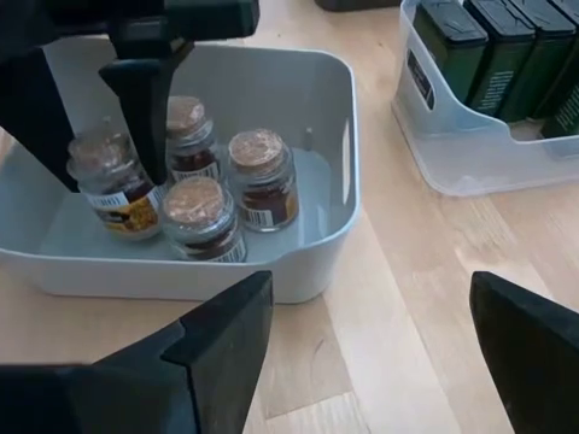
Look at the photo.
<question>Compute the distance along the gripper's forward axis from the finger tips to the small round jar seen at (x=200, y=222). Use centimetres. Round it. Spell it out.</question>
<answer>eight centimetres</answer>
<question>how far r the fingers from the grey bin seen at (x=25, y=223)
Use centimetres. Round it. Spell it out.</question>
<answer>twenty-three centimetres</answer>
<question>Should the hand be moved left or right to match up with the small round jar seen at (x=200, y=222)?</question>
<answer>left</answer>
